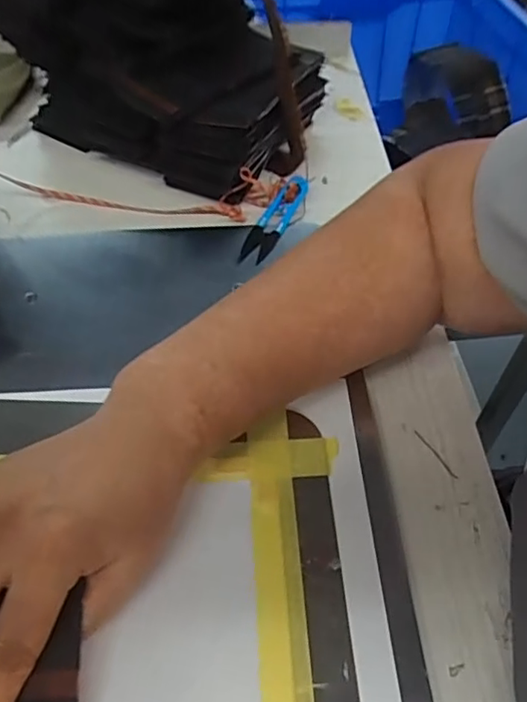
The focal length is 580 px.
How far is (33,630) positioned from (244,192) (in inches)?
14.28

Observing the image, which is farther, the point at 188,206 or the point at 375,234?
the point at 188,206

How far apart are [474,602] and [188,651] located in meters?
0.15

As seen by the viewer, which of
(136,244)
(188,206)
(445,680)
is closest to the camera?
(445,680)

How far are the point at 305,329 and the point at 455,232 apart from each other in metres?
0.09

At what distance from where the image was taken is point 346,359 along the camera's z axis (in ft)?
1.08

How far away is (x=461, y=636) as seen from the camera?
0.926 feet

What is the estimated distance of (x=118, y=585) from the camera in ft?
0.85

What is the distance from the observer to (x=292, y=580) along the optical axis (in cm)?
29.0

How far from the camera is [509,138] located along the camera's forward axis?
293 mm

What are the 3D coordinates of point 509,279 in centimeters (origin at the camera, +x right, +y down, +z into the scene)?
(12.1, -3.5, 28.5)

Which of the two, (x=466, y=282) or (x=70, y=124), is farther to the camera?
(x=70, y=124)

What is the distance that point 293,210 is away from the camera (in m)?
0.49

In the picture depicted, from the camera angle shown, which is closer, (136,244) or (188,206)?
(136,244)

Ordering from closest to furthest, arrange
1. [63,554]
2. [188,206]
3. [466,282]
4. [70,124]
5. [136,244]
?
[63,554]
[466,282]
[136,244]
[188,206]
[70,124]

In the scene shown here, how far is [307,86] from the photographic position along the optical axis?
56.2 centimetres

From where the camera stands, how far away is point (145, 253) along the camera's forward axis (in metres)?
0.44

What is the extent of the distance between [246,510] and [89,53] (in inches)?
15.99

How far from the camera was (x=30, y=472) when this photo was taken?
253mm

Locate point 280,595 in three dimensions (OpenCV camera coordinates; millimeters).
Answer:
(9, 123, 285)

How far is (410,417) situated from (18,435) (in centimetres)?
23.8

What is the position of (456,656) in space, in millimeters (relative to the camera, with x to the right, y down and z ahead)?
(96, 152, 276)

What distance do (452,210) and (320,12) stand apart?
0.75 meters
